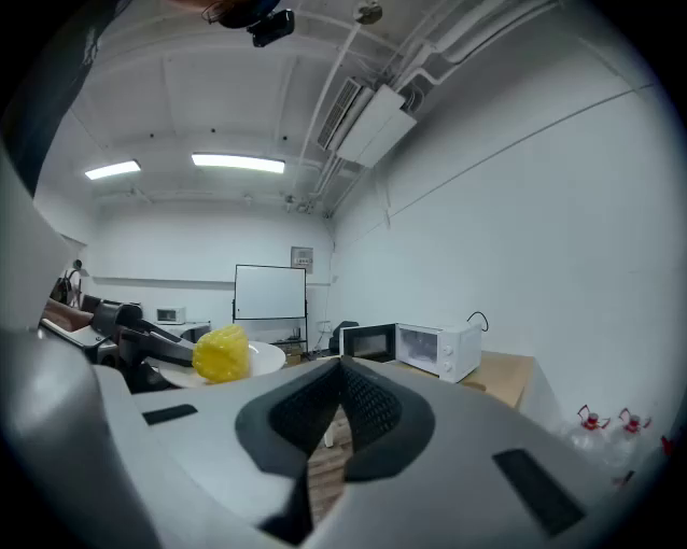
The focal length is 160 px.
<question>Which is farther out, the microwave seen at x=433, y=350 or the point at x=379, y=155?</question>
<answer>The point at x=379, y=155 is further away.</answer>
